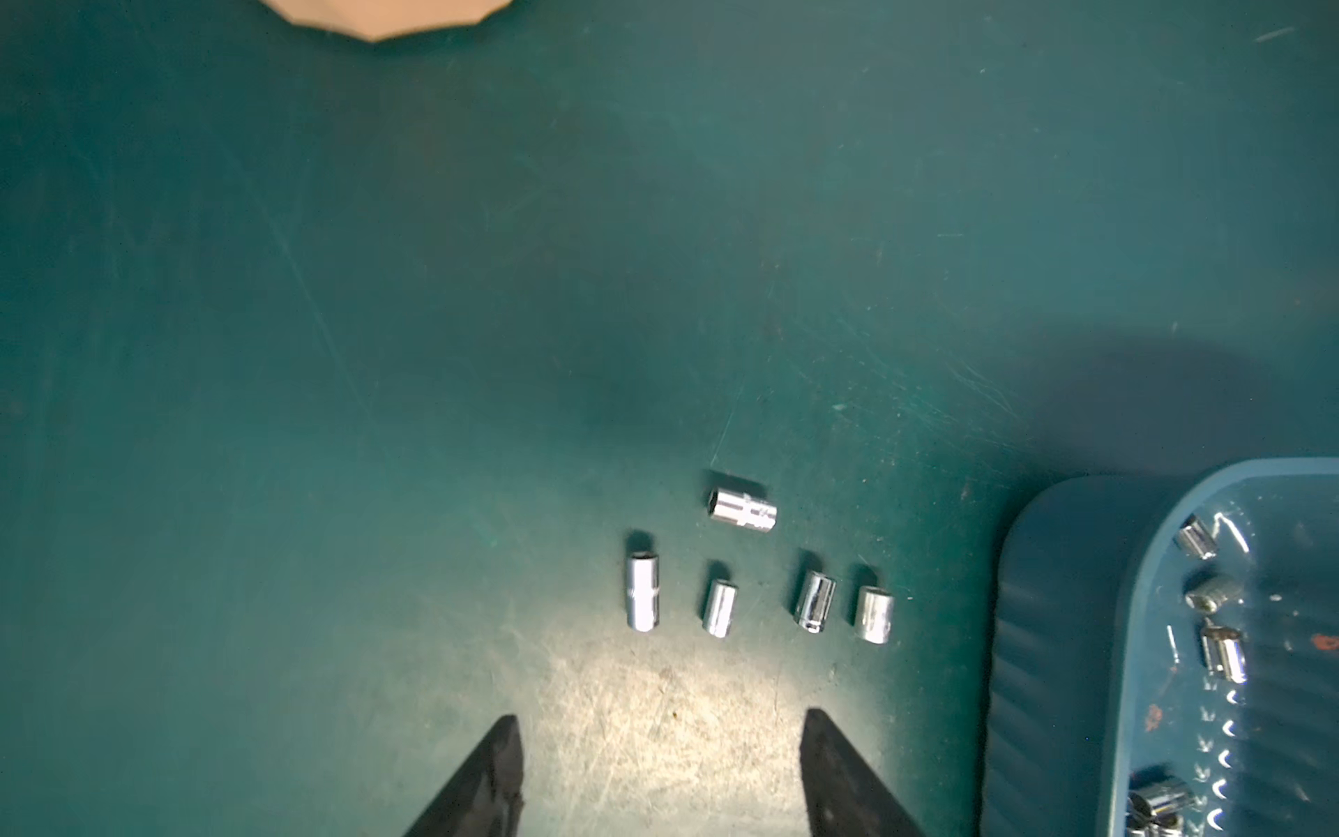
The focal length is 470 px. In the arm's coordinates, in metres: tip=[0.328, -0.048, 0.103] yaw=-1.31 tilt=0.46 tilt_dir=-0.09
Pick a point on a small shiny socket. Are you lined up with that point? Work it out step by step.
Small shiny socket: at (722, 591)
Spot straight below the gripper: (628, 568)
Gap right in the image ≈ 0.036 m
Gap up in the image ≈ -0.011 m
Image right, in the arm's axes = (cos(yaw), sin(yaw)) = (cos(-1.31), sin(-1.31)) = (0.258, -0.966)
Image up, in the arm's axes = (-sin(yaw), cos(yaw)) = (0.966, 0.258)
Move = gap right × image right + gap up × image up = 0.036 × (0.258, -0.966) + (-0.011) × (0.966, 0.258) = (-0.001, -0.038) m
Goal = tip + move = (0.328, -0.048) + (-0.001, -0.038) = (0.327, -0.086) m
Distance to move = √((-0.001)² + (-0.038)²) = 0.038 m
Lined up (within 0.02 m)? 0.038 ≥ 0.02, so no
